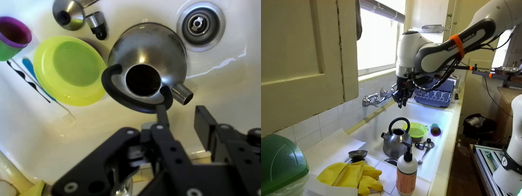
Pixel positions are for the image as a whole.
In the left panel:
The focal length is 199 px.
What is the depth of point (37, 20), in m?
0.495
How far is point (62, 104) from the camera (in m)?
0.623
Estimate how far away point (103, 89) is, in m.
0.502
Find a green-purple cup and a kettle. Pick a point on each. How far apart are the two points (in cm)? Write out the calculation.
Green-purple cup: pixel (5, 40), depth ≈ 45.3 cm
Kettle: pixel (150, 43), depth ≈ 39.7 cm
Offset in the image plane ≈ 32.7 cm
Depth offset = 45.3 − 39.7 = 5.6 cm
Distance = √(offset in the image plane² + depth offset²) = √(32.7² + 5.6²) = 33.2 cm
